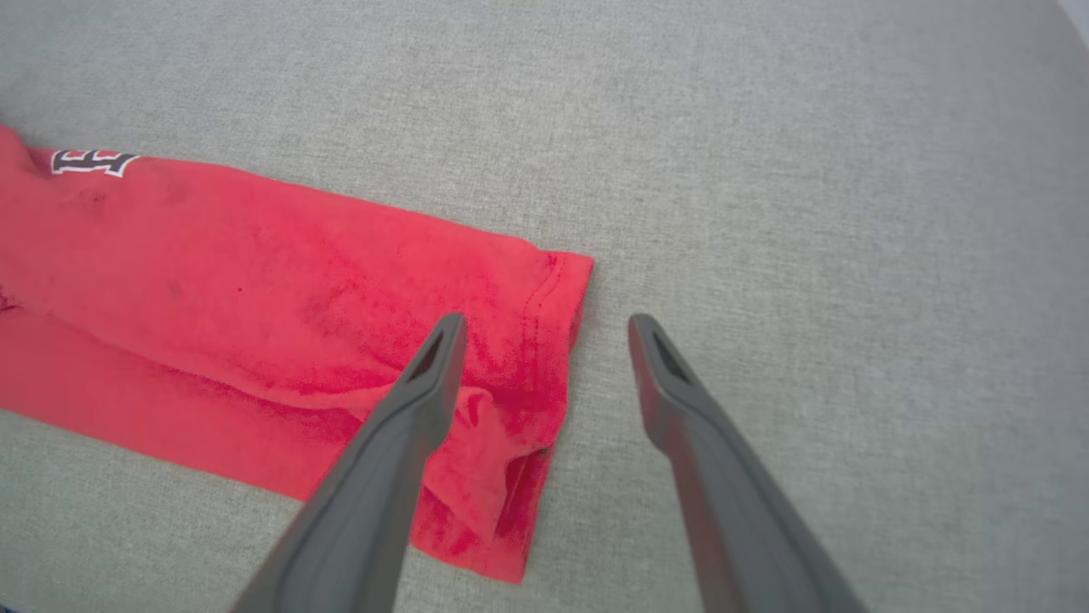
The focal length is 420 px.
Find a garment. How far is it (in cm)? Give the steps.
Location: (228, 296)
Edges: (230, 477), (303, 186)
Size in pixels = √((303 - 230)² + (477 - 186)²) = 300 px
Real size ≈ 12.8 cm
Depth = focal length · real size / size in pixels = 420 · 12.8 / 300 = 17.9 cm
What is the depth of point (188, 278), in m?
0.176
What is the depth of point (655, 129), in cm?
20.0
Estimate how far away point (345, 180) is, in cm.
20.0
